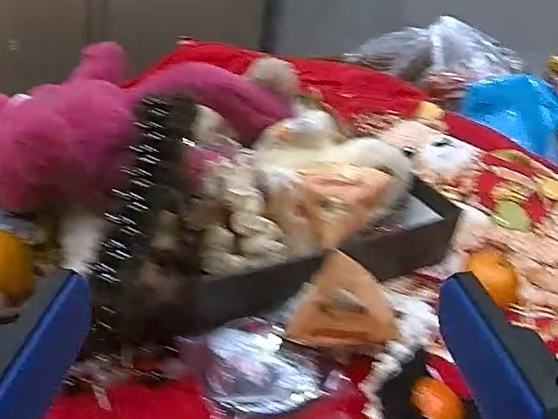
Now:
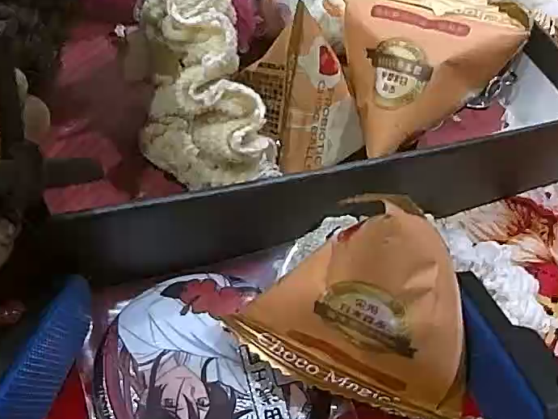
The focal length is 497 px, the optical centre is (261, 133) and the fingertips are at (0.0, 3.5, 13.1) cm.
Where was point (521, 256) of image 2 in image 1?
[421, 298]
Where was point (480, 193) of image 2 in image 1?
[390, 269]
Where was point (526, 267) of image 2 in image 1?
[426, 302]
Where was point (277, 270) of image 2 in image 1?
[285, 312]
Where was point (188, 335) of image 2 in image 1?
[248, 343]
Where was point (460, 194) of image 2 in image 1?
[379, 269]
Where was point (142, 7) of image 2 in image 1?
[203, 189]
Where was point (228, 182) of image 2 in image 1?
[264, 264]
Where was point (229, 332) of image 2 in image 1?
[269, 339]
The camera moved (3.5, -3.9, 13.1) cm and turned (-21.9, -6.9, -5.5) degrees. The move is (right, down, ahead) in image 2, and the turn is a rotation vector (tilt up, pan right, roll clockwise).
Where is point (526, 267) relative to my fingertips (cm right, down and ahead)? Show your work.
Match in image 1: (426, 302)
Lens distortion: large, but it has little effect on this depth
Corrected for the turn = (426, 302) rotated by (21.9, 6.9, 5.5) degrees = (476, 127)
Shift in y = 127 - 267 = -140 px
Pixels from centre = 127 - 133 = -6 px
Depth = (focal length · move down - pixels from centre · move ahead) / shift = (497 · (-3.9) - (-6) · 13.1) / (-140) = (-1938.3 - (-78.6)) / (-140) = -1859.7 / (-140) = 13.3 cm
Right of the camera ≈ 8.1 cm
Down from the camera ≈ 4.1 cm
Offset = (right, down, depth) - fingertips = (8.1, 4.1, 13.3) - (0.0, 3.5, 13.1) = (8.1, 0.6, 0.2) cm
Between the fingers? no
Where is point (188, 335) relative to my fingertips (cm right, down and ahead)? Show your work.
Match in image 1: (248, 343)
Lens distortion: large, but it has little effect on this depth
Corrected for the turn = (248, 343) rotated by (21.9, 6.9, 5.5) degrees = (297, 143)
Shift in y = 143 - 335 = -192 px
Pixels from centre = 143 - 133 = 10 px
Depth = (focal length · move down - pixels from centre · move ahead) / shift = (497 · (-3.9) - 10 · 13.1) / (-192) = (-1938.3 - 131) / (-192) = -2069.3 / (-192) = 10.8 cm
Right of the camera ≈ -1.7 cm
Down from the camera ≈ 4.7 cm
Offset = (right, down, depth) - fingertips = (-1.7, 4.7, 10.8) - (0.0, 3.5, 13.1) = (-1.7, 1.2, -2.3) cm
Between the fingers? yes
